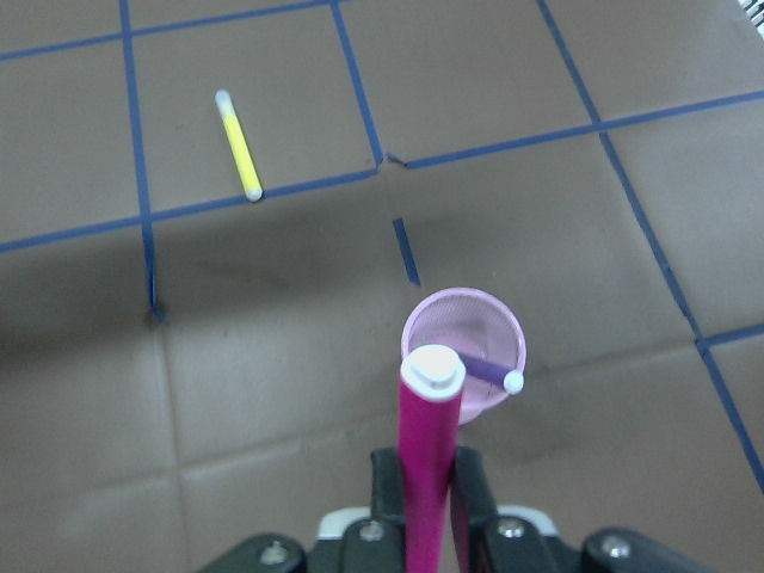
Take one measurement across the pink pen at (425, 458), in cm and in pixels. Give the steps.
Real span ≈ 1.4 cm
Edge pixels: (400, 458), (453, 459)
Span in the image = √((453 − 400)² + (459 − 458)²) = 53 px
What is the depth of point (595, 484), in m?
0.46
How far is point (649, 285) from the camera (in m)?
0.53
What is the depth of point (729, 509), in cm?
45.5
